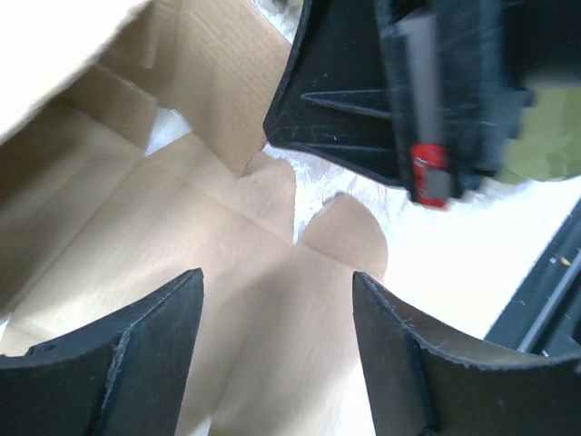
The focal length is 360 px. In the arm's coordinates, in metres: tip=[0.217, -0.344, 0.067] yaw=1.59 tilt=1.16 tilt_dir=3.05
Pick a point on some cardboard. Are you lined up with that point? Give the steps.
Cardboard: pixel (103, 222)
Spot straight below the gripper: (254, 293)
Error right in the image: about -0.081 m
Error up in the image: about 0.034 m
Image right, in the arm's axes = (cos(yaw), sin(yaw)) = (cos(1.59), sin(1.59)) = (-0.019, 1.000)
Image up, in the arm's axes = (-sin(yaw), cos(yaw)) = (-1.000, -0.019)
Move = error right * image right + error up * image up = -0.081 * (-0.019, 1.000) + 0.034 * (-1.000, -0.019) = (-0.032, -0.082) m
Goal = tip + move = (0.217, -0.344) + (-0.032, -0.082) = (0.185, -0.426) m
Distance to move = sqrt((-0.032)^2 + (-0.082)^2) = 0.088 m
Lined up (within 0.02 m)? 0.088 >= 0.02, so no
